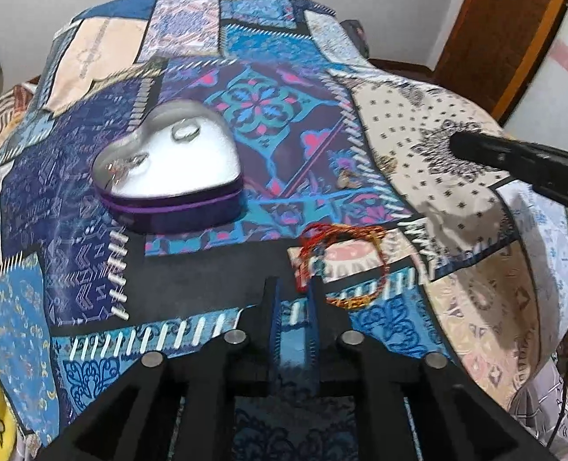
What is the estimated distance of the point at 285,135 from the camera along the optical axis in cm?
22.3

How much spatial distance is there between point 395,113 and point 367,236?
0.595 ft

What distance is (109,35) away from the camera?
370 millimetres

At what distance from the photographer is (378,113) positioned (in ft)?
0.873

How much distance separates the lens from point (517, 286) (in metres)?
0.165

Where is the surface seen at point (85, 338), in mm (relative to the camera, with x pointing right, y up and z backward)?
(-118, -66, -120)

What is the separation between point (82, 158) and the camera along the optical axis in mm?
170

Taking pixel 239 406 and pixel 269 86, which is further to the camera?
pixel 269 86

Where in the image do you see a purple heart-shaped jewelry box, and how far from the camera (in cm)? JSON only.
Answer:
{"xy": [171, 180], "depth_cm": 15.1}

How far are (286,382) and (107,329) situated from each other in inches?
4.03

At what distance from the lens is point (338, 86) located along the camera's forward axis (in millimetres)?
268

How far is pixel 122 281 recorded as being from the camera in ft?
0.442

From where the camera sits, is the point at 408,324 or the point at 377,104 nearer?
the point at 408,324

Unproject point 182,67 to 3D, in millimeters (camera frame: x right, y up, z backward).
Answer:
(-118, 184, -253)

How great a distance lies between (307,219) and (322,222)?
0.011 meters

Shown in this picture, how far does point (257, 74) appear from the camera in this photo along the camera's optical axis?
25.0 cm

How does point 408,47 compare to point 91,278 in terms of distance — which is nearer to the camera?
point 91,278

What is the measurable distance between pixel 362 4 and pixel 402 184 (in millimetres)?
1678
